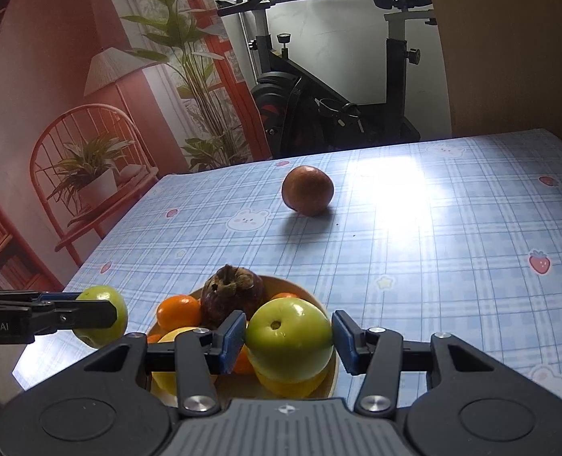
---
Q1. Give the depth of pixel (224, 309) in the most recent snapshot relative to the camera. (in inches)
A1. 9.7 inches

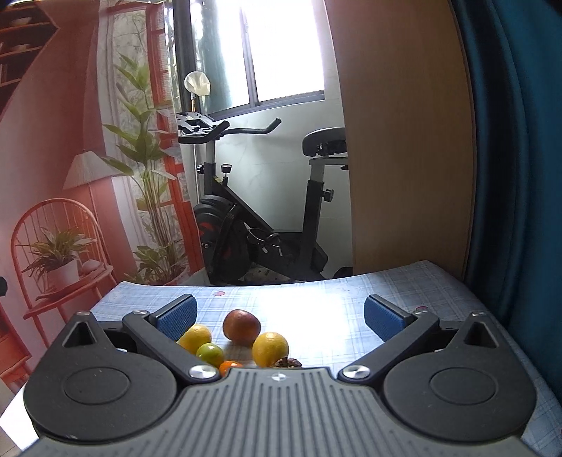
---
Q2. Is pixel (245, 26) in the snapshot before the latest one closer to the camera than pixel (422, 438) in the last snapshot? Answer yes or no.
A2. no

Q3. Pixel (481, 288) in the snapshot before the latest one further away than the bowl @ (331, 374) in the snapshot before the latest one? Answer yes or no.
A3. yes

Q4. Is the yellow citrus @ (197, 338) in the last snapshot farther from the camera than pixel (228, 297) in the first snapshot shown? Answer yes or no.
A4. yes

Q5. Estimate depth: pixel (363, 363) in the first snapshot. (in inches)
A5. 3.5 inches

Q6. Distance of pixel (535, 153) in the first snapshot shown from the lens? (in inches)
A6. 13.9 inches

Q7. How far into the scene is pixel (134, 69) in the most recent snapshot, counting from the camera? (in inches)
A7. 36.1 inches

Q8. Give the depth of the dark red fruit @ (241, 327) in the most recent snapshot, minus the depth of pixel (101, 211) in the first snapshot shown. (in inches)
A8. -19.6 inches

